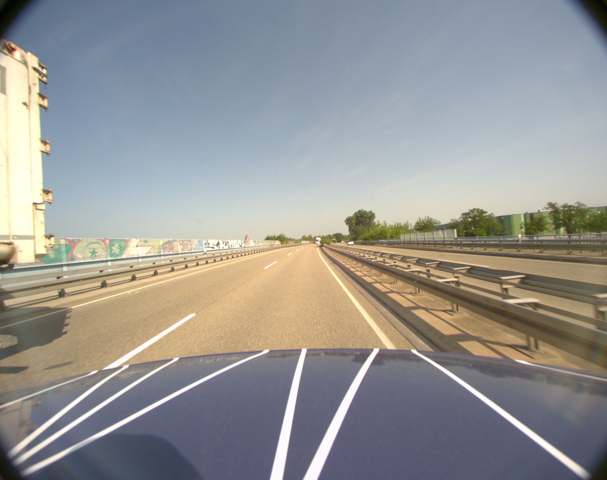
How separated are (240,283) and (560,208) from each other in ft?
382

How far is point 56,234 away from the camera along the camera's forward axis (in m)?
2.71

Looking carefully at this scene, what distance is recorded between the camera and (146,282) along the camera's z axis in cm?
967

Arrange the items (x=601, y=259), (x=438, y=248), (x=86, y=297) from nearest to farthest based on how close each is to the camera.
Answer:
(x=86, y=297) → (x=601, y=259) → (x=438, y=248)

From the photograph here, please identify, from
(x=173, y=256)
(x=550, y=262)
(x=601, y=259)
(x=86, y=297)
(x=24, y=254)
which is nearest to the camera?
(x=24, y=254)

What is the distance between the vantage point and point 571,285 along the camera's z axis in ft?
22.0

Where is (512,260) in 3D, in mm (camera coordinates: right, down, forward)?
(12104, 1089, 12441)

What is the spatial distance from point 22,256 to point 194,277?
8796 millimetres

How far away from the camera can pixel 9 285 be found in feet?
8.24

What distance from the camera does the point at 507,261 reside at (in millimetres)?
12420

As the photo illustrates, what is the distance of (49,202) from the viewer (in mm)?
2657

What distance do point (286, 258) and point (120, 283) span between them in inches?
505

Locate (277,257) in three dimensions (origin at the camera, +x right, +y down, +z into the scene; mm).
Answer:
(-2814, 1566, 21916)

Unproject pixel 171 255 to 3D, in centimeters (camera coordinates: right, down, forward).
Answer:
(-1001, 97, 1606)

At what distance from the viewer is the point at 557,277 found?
7.90 metres

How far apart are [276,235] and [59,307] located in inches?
2386

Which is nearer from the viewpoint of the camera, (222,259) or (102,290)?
(102,290)

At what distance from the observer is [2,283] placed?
2471 millimetres

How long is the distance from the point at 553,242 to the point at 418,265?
1052cm

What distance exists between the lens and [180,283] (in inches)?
363

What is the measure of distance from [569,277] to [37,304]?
17940 millimetres

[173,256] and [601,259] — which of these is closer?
[601,259]

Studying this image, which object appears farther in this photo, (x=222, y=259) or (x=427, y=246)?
(x=427, y=246)
